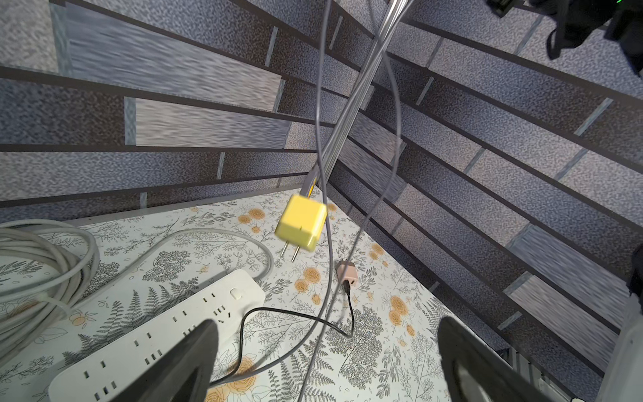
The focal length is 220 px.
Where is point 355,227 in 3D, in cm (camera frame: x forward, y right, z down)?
(71.4, 9.8, 8.2)

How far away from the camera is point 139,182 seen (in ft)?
1.442

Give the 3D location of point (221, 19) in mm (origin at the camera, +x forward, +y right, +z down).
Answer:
(388, -179, -290)

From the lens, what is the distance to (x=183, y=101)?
1.367 ft

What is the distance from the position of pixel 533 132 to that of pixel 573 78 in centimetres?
10.7

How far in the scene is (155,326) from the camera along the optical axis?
0.284 m

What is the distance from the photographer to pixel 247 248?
0.474 m

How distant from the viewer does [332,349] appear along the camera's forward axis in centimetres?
38.4

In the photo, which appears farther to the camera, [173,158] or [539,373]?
[539,373]

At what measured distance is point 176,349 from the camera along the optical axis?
3.03 inches

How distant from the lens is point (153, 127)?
406 mm

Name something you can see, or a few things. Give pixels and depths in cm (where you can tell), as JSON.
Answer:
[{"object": "yellow charger", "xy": [302, 222]}, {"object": "white power strip", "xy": [156, 341], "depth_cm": 27.3}]

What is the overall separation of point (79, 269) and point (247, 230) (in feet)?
0.873

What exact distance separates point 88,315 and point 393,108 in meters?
0.760

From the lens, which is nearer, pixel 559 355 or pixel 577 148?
pixel 577 148

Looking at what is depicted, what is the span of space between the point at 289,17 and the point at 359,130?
1.244ft

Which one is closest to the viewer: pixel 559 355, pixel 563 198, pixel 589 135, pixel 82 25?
pixel 82 25

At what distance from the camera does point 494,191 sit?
0.557 metres
